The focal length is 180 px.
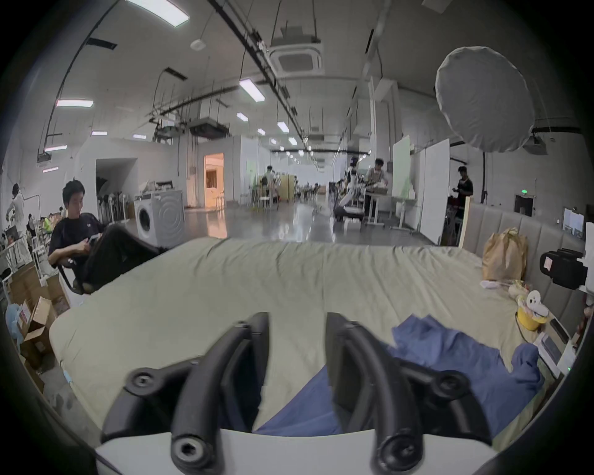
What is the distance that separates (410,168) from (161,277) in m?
4.380

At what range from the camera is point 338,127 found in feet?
21.653

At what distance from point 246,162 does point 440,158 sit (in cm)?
650.5

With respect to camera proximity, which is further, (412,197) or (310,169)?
(310,169)

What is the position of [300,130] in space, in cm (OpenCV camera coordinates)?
(13.0, -474.2, 683.8)

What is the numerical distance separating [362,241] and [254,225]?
7.701ft

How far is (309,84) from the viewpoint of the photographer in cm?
475.8

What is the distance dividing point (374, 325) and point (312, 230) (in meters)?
3.103

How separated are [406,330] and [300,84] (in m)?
7.333

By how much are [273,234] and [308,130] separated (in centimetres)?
621.2

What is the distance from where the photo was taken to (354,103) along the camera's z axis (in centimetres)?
532.6

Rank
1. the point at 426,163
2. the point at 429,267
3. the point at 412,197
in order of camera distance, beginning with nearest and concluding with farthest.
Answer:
the point at 429,267 < the point at 426,163 < the point at 412,197

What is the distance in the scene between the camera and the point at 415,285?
570mm

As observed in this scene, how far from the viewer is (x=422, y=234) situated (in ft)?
9.775

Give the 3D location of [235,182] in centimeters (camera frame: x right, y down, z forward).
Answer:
(-247.3, -224.0, 654.1)

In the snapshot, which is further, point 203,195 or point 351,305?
point 203,195

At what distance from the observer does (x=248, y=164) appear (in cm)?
661.8

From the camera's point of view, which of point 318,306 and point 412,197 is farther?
point 412,197

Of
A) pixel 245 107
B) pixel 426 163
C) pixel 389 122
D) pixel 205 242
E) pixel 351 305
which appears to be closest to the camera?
pixel 351 305

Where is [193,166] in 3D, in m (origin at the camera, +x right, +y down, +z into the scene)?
(-4.411, -3.068, 6.296)

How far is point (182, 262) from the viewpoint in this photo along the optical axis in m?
0.736

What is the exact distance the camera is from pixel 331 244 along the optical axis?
104.4cm

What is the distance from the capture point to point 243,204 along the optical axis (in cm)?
667.5
